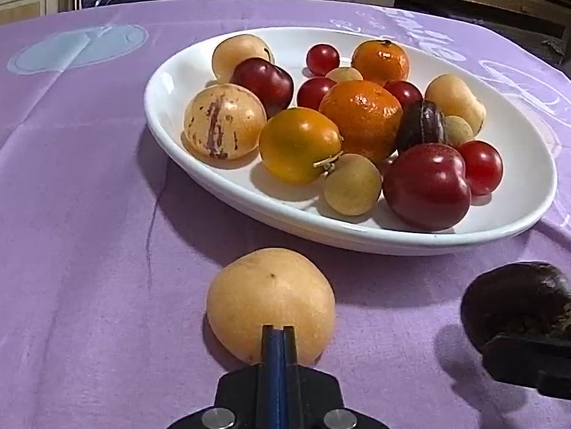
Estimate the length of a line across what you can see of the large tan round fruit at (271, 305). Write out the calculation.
Actual size ≈ 4.6 cm
Edge pixels: (206, 303), (334, 308)
Size in pixels = √((334 − 206)² + (308 − 303)²) = 128 px
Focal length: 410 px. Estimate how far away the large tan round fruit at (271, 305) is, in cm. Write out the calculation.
Depth = focal length × actual size ÷ size in pixels = 410 × 4.6 ÷ 128 = 14.7 cm
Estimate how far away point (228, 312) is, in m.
0.137
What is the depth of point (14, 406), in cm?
12.1
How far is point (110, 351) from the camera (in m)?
0.145
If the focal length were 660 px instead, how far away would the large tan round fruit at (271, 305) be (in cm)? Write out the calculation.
Depth = focal length × actual size ÷ size in pixels = 660 × 4.6 ÷ 128 = 23.7 cm
